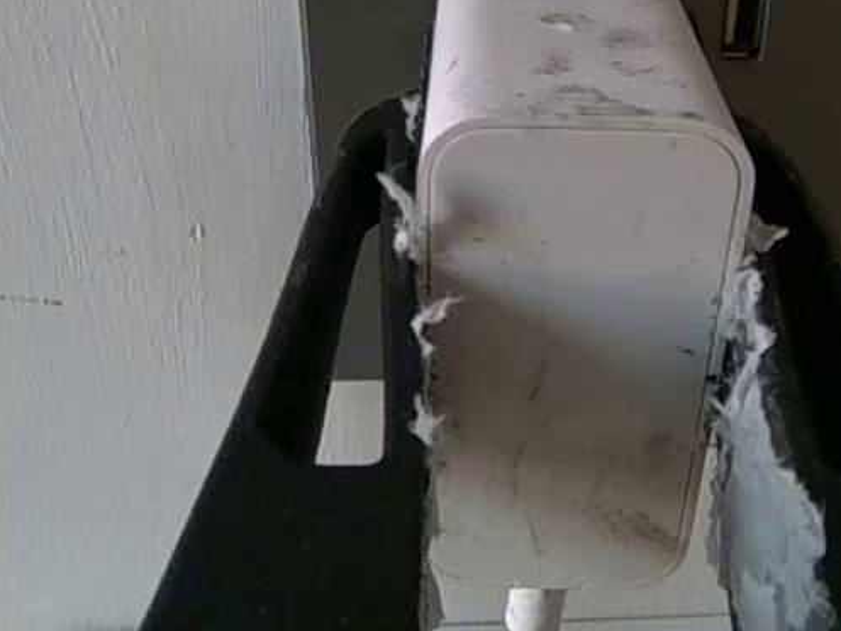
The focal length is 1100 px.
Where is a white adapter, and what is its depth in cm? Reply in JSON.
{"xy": [584, 175], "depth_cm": 9.5}
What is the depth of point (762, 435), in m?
0.09
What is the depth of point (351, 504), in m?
0.08
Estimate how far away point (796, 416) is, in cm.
8.5
